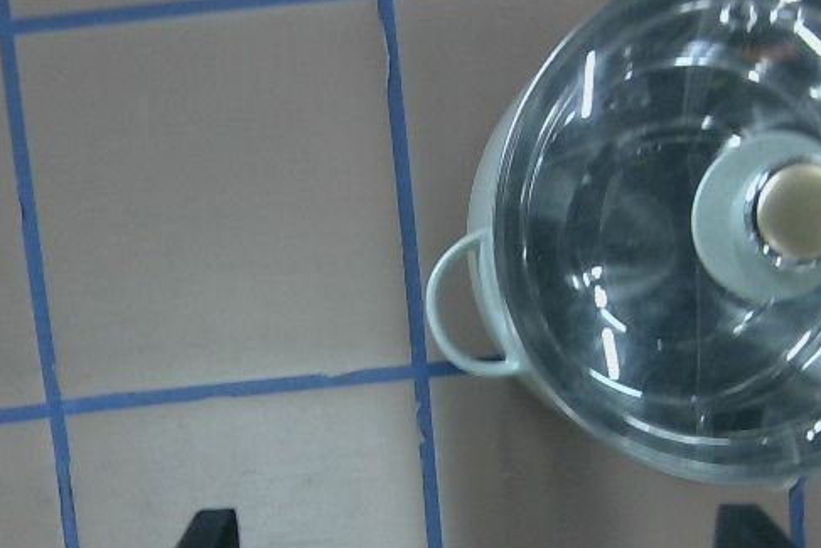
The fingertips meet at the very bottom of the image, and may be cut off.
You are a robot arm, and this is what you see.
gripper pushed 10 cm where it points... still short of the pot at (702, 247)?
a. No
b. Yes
b
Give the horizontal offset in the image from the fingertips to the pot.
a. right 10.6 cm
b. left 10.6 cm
a
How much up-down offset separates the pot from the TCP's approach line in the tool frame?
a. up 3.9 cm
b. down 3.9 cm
a
